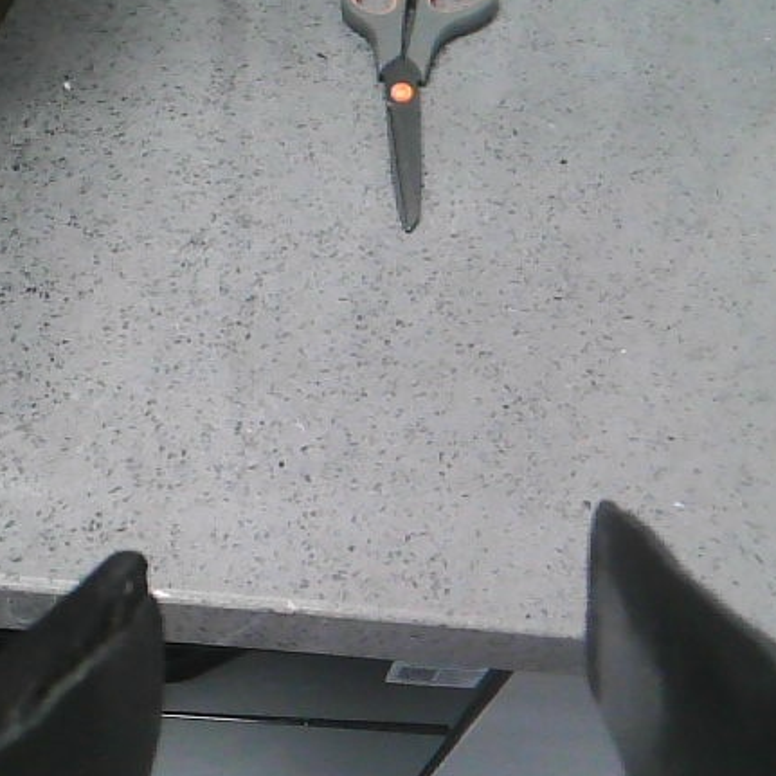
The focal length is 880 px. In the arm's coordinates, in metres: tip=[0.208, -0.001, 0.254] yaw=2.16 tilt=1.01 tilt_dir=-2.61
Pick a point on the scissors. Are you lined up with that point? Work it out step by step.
Scissors: at (404, 67)
Where the gripper would land if it went straight down: below the image
Offset right in the image ~ 0.029 m
Offset up in the image ~ 0.314 m
Image right, in the arm's axes = (cos(yaw), sin(yaw)) = (cos(2.16), sin(2.16)) = (-0.556, 0.831)
Image up, in the arm's axes = (-sin(yaw), cos(yaw)) = (-0.831, -0.556)
Move = offset right * image right + offset up * image up = 0.029 * (-0.556, 0.831) + 0.314 * (-0.831, -0.556) = (-0.277, -0.150) m
Goal = tip + move = (0.208, -0.001) + (-0.277, -0.150) = (-0.069, -0.151) m
Distance to move = sqrt((-0.277)**2 + (-0.150)**2) = 0.315 m
Lined up (within 0.02 m)? 0.315 >= 0.02, so no
